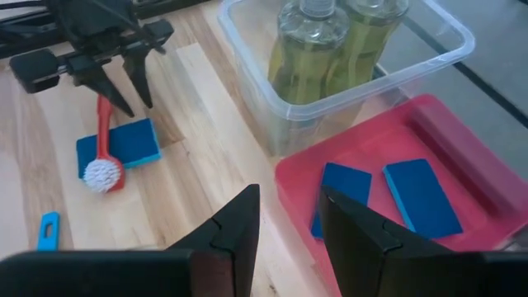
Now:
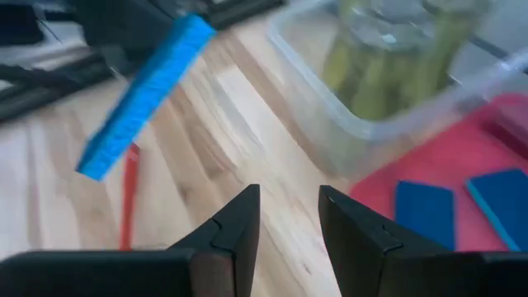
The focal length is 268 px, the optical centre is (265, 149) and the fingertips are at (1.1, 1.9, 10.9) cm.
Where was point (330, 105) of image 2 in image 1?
[264, 91]
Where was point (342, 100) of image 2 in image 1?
[275, 87]
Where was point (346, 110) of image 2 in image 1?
[277, 97]
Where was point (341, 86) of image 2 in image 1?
[277, 74]
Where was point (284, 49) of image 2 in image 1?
[232, 35]
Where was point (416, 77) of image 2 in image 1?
[339, 69]
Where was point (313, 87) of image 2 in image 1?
[252, 74]
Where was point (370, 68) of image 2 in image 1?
[301, 59]
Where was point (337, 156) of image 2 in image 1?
[274, 136]
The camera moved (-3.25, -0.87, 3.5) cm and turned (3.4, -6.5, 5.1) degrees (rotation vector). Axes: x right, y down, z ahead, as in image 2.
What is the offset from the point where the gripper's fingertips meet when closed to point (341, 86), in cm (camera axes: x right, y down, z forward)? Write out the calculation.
In image 1: (277, 74)
Lens distortion: small
Without the rotation = (277, 74) rotated by (-3.4, 6.5, -5.1) degrees = (301, 88)
Shift in x = 301 - 341 = -40 px
Pixels from centre = 301 - 265 = 36 px
Depth = (focal length * move right - pixels from centre * move ahead) / shift = (268 * (-3.25) - 36 * 3.5) / (-40) = (-871 - 126) / (-40) = -997 / (-40) = 24.9 cm
Right of the camera = (x - centre x) * depth / focal length = (341 - 265) * 24.9 / 268 = 7.1 cm
Down from the camera = (y - centre y) * depth / focal length = (86 - 149) * 24.9 / 268 = -5.9 cm
Offset = (right, down, depth) - fingertips = (7.1, -5.9, 24.9) - (1.1, 1.9, 10.9) = (6.0, -7.8, 14.0) cm
Would the fingertips close on that exact spot? no
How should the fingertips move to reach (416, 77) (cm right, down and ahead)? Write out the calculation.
In image 1: (339, 69)
Lens distortion: small
Without the rotation = (339, 69) rotated by (-3.4, 6.5, -5.1) degrees = (364, 76)
Shift in x = 364 - 416 = -52 px
Pixels from centre = 364 - 265 = 99 px
Depth = (focal length * move right - pixels from centre * move ahead) / shift = (268 * (-3.25) - 99 * 3.5) / (-52) = (-871 - 346.5) / (-52) = -1217.5 / (-52) = 23.4 cm
Right of the camera = (x - centre x) * depth / focal length = (416 - 265) * 23.4 / 268 = 13.2 cm
Down from the camera = (y - centre y) * depth / focal length = (77 - 149) * 23.4 / 268 = -6.3 cm
Offset = (right, down, depth) - fingertips = (13.2, -6.3, 23.4) - (1.1, 1.9, 10.9) = (12.1, -8.2, 12.5) cm
Would the fingertips close on that exact spot? no
